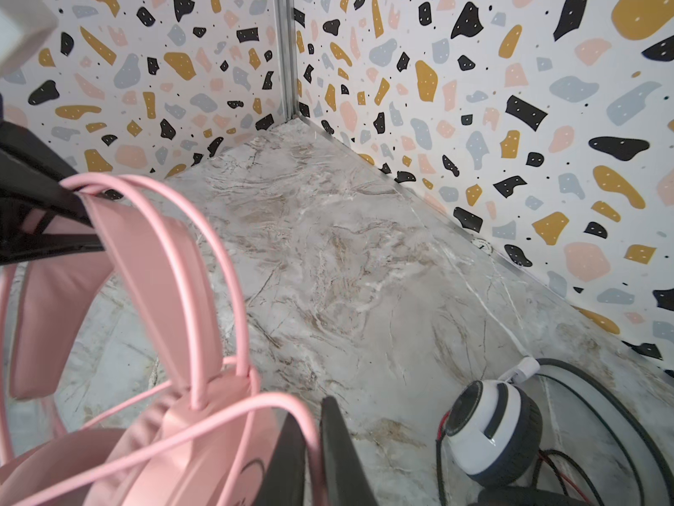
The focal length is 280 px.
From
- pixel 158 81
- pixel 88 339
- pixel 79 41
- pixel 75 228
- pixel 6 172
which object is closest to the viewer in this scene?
pixel 6 172

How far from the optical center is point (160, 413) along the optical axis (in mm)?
117

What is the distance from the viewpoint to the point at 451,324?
440 mm

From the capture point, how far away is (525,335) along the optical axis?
44.1 centimetres

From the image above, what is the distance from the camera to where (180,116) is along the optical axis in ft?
1.97

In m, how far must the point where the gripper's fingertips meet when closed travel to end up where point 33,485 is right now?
0.16

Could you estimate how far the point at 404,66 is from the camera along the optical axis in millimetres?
502

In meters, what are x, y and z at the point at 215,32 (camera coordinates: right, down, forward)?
(-0.251, -0.421, 0.557)

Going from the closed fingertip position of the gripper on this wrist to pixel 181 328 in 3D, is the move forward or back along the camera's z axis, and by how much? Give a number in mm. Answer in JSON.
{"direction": "forward", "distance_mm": 34}

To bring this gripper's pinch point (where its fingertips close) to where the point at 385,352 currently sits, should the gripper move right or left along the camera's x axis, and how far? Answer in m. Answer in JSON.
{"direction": "right", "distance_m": 0.076}

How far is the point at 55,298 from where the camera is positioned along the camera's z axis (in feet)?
0.57

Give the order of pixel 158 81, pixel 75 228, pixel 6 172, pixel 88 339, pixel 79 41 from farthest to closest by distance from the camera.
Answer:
pixel 158 81
pixel 79 41
pixel 88 339
pixel 75 228
pixel 6 172

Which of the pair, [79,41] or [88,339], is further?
[79,41]

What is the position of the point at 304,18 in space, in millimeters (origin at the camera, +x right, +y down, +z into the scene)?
(-72, -472, 602)

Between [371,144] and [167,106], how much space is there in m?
0.45

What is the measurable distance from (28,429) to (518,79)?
2.476 ft

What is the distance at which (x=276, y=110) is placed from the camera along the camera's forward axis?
762 mm

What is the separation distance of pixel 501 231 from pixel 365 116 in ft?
1.12

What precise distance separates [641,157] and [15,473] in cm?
59.6

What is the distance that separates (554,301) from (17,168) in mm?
622

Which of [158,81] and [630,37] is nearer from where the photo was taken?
[630,37]

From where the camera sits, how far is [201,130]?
0.65 m

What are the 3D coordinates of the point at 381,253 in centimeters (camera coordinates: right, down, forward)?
(7.5, 0.1, 50.6)

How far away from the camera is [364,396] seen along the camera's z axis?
0.37 meters

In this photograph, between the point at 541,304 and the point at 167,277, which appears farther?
the point at 541,304

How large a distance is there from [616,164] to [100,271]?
1.805 feet

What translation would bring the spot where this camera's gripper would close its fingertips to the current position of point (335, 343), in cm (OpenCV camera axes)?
(0.6, 7.2, 31.5)
